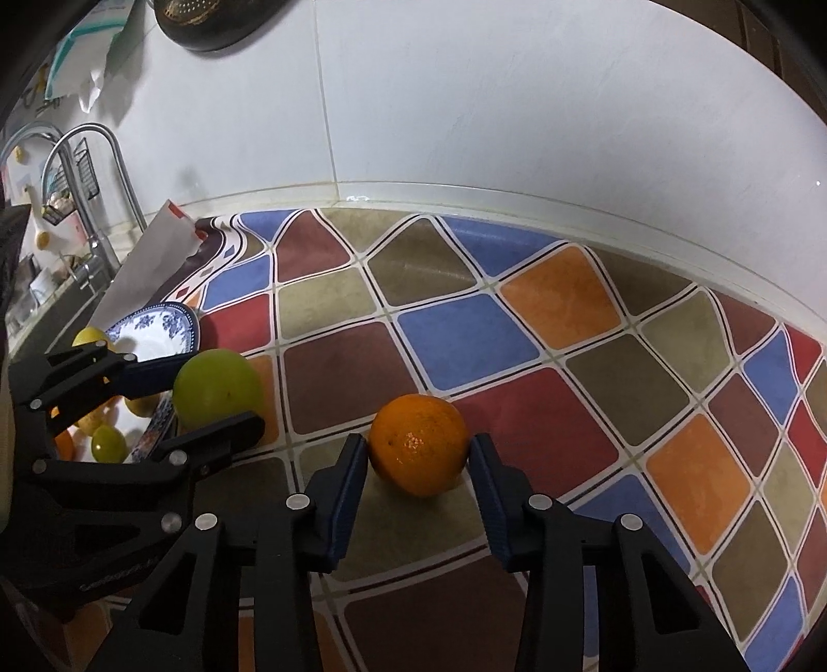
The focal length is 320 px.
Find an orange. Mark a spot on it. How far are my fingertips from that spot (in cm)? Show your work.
Where the fingertips would meet: at (420, 444), depth ≈ 12.9 cm
Orange: at (420, 443), depth ≈ 10.6 cm
Forward = object depth - fingertip depth = 10.6 - 12.9 = -2.3 cm
Right of the fingertips ≈ 0.0 cm
Down from the fingertips ≈ -0.7 cm
Straight-line distance = √(forward² + right² + down²) = √((-2.3)² + 0.0² + (-0.7)²) = 2.4 cm
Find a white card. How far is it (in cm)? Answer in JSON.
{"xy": [155, 259], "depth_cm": 26.0}
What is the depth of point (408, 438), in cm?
10.8
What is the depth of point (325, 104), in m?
0.194
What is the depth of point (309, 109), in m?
0.199
